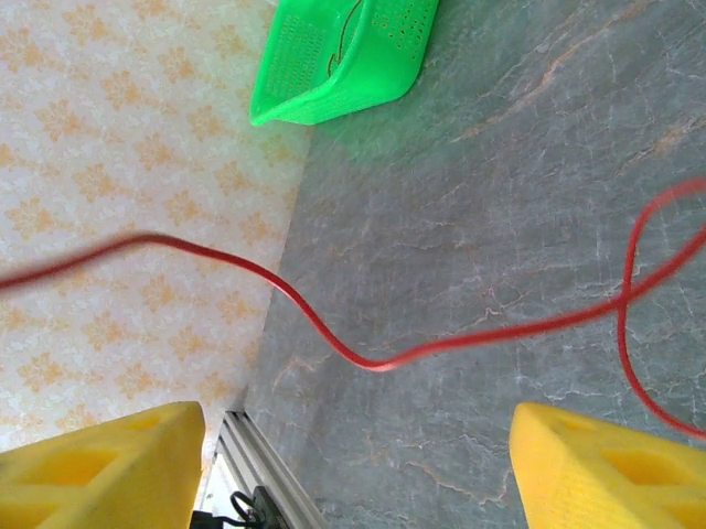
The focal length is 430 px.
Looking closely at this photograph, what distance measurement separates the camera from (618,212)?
0.250 m

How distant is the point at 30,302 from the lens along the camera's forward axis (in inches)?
23.49

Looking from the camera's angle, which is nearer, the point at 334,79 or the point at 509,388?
the point at 509,388

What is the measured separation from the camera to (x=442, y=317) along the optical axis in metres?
0.353

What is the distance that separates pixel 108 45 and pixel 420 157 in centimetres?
50.8

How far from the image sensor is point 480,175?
1.164 ft

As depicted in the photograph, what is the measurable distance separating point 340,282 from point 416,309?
0.149m

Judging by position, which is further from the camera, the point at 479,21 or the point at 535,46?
the point at 479,21

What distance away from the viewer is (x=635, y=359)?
0.225 metres

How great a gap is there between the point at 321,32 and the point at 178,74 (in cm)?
24.5

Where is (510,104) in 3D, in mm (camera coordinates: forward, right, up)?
(344, 123, 126)

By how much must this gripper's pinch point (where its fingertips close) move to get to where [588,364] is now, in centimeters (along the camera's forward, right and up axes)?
(15.2, 13.2, -2.4)

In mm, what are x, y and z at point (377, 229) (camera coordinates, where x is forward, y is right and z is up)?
(470, 22, 34)

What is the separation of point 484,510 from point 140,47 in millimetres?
727

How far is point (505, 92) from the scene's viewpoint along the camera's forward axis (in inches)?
13.87

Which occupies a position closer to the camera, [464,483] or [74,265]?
[464,483]

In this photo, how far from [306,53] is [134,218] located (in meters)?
0.386

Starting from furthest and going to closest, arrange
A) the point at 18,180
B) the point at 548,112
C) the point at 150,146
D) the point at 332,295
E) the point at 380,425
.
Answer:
the point at 150,146, the point at 18,180, the point at 332,295, the point at 380,425, the point at 548,112

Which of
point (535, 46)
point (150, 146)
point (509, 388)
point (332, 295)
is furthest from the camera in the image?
point (150, 146)

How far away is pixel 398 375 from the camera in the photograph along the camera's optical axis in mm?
383

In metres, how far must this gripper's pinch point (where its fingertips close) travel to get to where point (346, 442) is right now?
0.364

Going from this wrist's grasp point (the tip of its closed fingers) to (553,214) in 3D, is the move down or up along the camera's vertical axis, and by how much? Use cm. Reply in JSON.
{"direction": "up", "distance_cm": 6.6}

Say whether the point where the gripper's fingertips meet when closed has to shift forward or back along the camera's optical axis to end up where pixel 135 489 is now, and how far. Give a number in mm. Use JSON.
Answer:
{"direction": "back", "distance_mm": 27}

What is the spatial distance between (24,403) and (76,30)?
53.0 centimetres

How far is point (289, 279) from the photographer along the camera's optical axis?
2.118ft

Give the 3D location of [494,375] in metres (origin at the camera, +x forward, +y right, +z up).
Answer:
(0.298, 0.095, -0.079)

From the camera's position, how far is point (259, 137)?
74.0 cm
